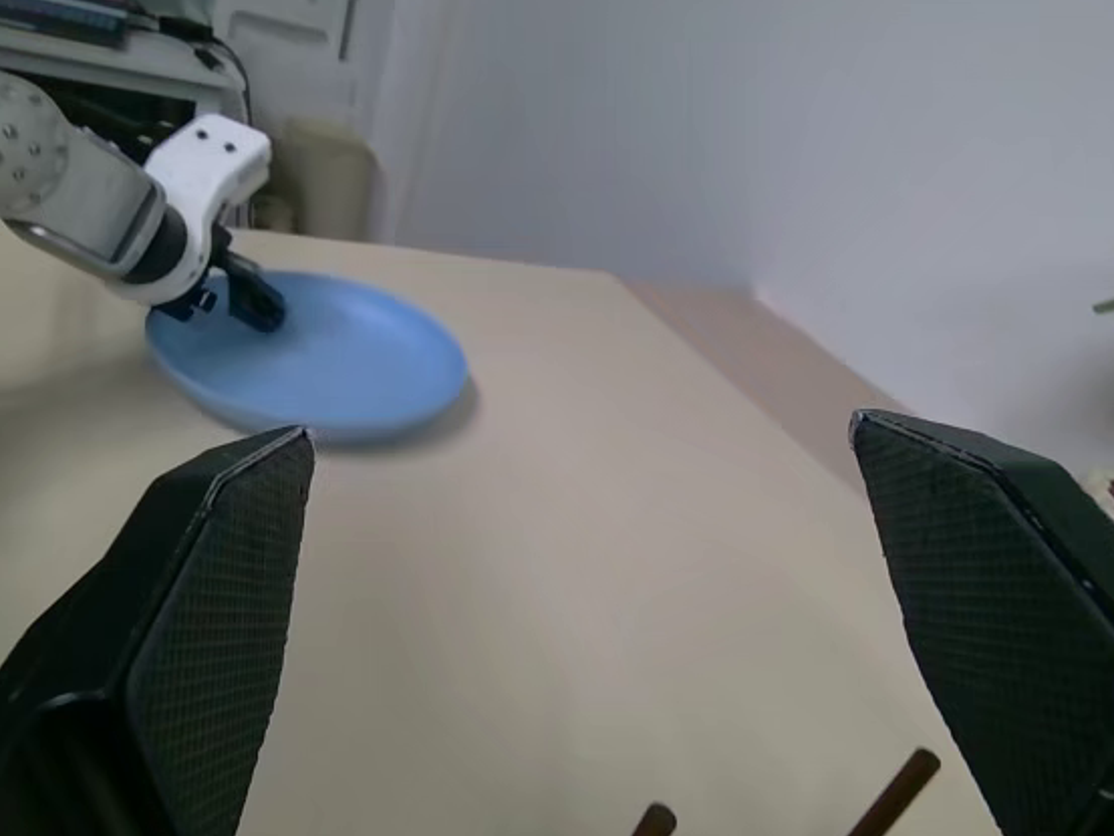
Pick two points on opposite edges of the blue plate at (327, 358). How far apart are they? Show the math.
Physical size ≈ 18.7 cm
Endpoints: (148, 334), (467, 378)
Apparent size = √((467 - 148)² + (378 - 334)²) = 322 px
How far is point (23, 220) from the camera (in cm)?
34.3
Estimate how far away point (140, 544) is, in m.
0.07
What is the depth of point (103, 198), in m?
0.36
